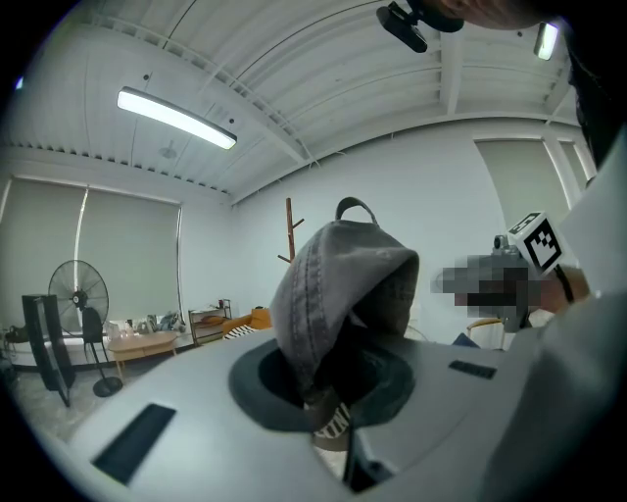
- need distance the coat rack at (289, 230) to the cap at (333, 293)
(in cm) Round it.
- about 85 centimeters
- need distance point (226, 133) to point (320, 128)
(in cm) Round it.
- about 107 centimeters
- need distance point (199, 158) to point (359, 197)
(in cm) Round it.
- about 226 centimeters
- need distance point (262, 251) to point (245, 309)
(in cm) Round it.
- about 117 centimeters
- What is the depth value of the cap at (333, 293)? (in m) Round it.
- about 0.07 meters
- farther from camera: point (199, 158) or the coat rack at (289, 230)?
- point (199, 158)
